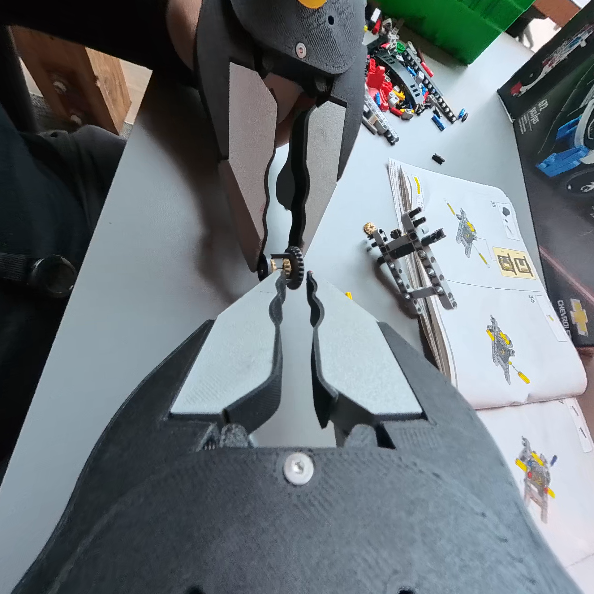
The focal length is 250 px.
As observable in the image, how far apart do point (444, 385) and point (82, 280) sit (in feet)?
0.65

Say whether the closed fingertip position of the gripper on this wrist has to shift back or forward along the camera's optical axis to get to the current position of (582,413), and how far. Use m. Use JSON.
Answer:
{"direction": "forward", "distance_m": 0.118}

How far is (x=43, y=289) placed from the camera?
17.0 centimetres

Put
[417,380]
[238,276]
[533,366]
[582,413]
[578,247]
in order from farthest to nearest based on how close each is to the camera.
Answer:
[578,247] > [582,413] > [533,366] > [238,276] > [417,380]

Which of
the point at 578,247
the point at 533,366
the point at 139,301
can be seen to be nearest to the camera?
the point at 139,301

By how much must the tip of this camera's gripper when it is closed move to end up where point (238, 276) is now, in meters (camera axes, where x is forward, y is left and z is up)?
(0.037, 0.044, 0.002)

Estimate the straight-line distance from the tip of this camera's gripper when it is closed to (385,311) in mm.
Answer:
110

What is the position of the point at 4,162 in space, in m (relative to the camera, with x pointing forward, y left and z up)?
(0.161, 0.189, 0.087)

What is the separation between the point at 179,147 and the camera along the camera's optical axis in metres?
0.20

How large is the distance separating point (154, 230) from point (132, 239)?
0.62 inches

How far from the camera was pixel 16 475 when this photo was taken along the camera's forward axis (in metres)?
0.12

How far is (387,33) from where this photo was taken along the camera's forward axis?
1.154 feet

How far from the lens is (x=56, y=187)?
219 mm

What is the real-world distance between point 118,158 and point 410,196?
0.34 metres

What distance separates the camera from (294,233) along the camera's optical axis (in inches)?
6.37

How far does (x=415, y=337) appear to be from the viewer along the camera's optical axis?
8.94 inches

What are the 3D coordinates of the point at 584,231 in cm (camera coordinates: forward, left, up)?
(29.6, -34.2, 7.8)

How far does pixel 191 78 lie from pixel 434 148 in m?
0.29

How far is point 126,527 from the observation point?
0.04 metres

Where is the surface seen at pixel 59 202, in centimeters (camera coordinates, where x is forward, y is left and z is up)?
(20.8, 19.8, 7.9)

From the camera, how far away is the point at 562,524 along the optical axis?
0.21 m

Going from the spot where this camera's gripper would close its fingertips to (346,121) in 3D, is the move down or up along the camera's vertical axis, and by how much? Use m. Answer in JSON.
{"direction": "up", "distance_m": 0.090}

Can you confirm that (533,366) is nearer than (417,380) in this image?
No

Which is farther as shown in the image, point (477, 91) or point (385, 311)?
point (477, 91)

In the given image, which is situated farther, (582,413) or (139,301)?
(582,413)

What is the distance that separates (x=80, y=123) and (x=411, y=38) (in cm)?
102.6

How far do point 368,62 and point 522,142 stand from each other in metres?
0.28
